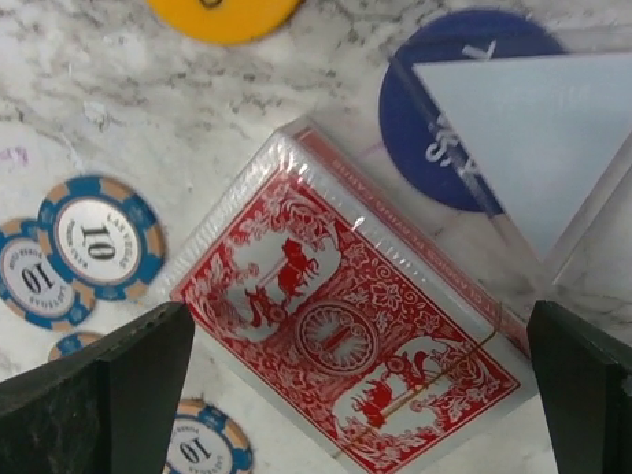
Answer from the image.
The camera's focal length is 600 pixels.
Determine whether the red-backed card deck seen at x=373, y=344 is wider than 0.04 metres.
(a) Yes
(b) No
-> a
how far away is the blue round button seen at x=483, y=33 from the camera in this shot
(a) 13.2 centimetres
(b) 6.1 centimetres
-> a
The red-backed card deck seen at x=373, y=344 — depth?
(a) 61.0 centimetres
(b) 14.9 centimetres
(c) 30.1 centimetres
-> b
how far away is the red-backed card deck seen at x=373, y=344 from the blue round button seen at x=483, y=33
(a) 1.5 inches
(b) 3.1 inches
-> b
